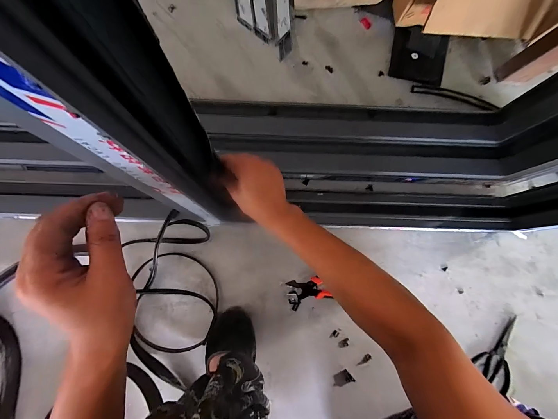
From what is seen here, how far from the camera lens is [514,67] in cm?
51.3

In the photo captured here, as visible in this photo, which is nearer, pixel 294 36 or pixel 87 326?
pixel 87 326

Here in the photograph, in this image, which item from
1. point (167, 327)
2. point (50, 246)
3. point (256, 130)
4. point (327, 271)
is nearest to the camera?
point (50, 246)

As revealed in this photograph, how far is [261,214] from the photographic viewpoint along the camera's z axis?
33.3cm

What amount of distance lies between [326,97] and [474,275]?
19.54 inches

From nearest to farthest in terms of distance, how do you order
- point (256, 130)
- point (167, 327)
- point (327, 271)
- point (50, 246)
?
point (50, 246), point (327, 271), point (167, 327), point (256, 130)

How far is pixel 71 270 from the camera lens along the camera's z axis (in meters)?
0.182

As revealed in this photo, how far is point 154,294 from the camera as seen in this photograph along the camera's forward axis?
1.663ft

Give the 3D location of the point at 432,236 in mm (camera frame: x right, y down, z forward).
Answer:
(336, 59, 542)

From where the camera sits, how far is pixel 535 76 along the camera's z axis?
50.4cm

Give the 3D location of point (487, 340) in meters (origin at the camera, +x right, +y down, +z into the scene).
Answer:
(0.433, 0.273, 0.516)

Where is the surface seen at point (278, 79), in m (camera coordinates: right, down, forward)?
(0.000, -0.289, 0.549)

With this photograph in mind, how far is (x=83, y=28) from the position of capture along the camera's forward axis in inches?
5.09

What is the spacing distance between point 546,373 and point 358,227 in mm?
493

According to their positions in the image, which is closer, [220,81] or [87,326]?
[87,326]

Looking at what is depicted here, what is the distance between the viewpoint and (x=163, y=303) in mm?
509

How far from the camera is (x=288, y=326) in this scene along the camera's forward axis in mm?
516

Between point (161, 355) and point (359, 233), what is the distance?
477mm

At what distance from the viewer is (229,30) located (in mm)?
551

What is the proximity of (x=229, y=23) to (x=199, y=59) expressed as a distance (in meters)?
0.109

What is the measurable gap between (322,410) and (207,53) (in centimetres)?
79.7

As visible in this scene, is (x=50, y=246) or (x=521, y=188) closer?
(x=50, y=246)

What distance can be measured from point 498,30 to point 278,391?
81.5cm
